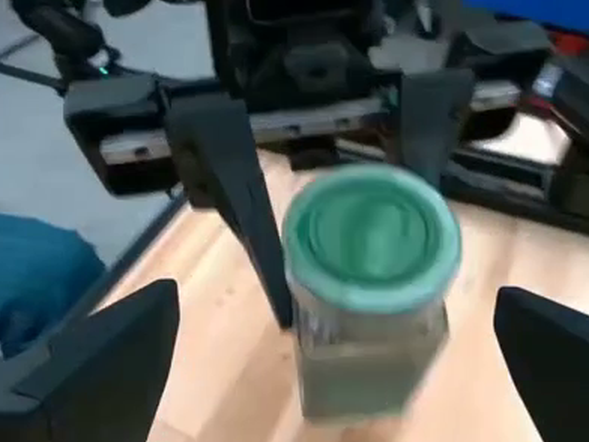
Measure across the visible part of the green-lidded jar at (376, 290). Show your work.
True size ~ 3.4 cm
Endpoints: (297, 297), (448, 284)
Apparent size = sqrt((448 - 297)**2 + (297 - 284)**2) = 152 px
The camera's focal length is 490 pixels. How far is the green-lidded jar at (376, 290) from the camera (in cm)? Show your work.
Depth = focal length * true size / apparent size = 490 * 3.4 / 152 = 11.0 cm
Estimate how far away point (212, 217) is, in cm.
49.4
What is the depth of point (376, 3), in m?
0.180
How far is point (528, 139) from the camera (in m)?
0.567
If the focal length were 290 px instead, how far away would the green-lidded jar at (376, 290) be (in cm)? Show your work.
Depth = focal length * true size / apparent size = 290 * 3.4 / 152 = 6.5 cm
